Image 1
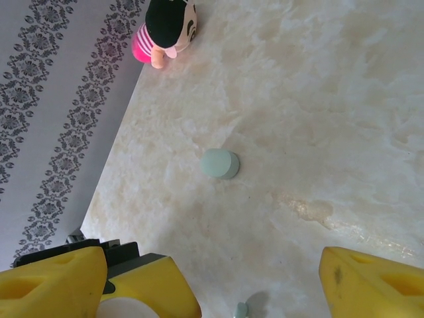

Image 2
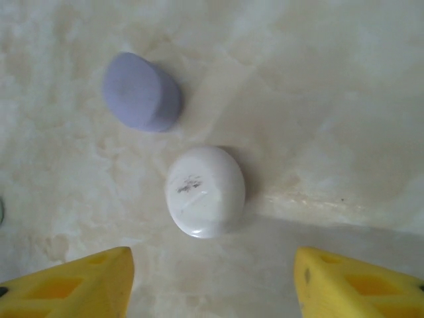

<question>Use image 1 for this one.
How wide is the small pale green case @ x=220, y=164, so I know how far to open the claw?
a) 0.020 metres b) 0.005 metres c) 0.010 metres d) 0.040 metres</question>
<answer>d</answer>
